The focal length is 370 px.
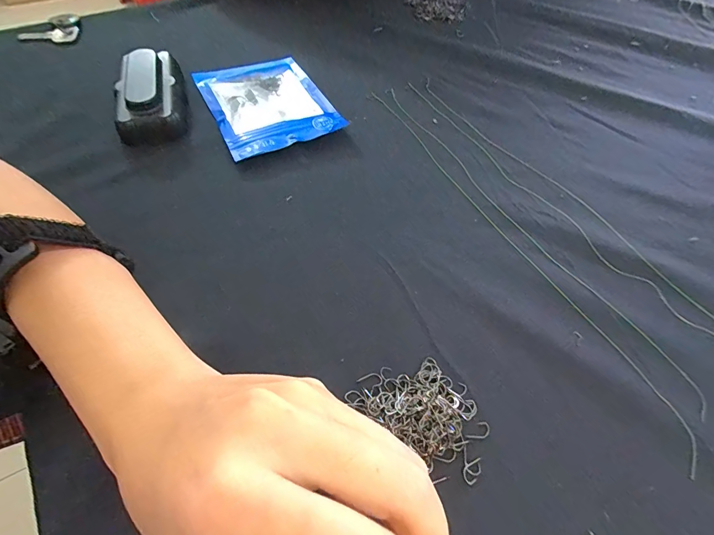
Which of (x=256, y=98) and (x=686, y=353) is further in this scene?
(x=256, y=98)

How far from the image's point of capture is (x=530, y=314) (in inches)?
8.94

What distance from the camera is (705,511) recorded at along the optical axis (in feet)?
0.576

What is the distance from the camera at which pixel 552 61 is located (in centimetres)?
41.0

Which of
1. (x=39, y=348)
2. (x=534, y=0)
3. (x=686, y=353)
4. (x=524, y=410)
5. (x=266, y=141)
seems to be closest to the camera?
(x=39, y=348)

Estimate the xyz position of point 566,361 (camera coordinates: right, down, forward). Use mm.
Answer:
(120, 54, 212)

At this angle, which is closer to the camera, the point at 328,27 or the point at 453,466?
the point at 453,466

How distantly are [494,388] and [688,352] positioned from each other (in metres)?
0.127

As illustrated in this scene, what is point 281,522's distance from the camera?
8.3 centimetres

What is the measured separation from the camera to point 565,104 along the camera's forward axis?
0.369 meters

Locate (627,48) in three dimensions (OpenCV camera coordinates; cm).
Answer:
(32.3, -26.1, 44.0)

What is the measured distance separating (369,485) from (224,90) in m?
0.352

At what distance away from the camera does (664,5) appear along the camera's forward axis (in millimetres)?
520

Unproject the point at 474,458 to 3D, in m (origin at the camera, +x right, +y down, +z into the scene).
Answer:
(0.058, 0.095, 0.183)

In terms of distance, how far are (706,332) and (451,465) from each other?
0.624 feet

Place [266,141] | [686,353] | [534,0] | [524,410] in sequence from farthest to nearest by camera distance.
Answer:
[534,0] → [266,141] → [686,353] → [524,410]

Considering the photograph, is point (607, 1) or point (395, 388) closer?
point (395, 388)

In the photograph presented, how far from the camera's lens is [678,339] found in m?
0.228

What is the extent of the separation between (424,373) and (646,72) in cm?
44.8

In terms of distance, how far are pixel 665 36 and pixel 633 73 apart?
0.413ft

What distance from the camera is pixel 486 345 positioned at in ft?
0.708

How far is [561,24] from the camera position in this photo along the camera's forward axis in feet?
1.517

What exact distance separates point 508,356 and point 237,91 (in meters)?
0.323
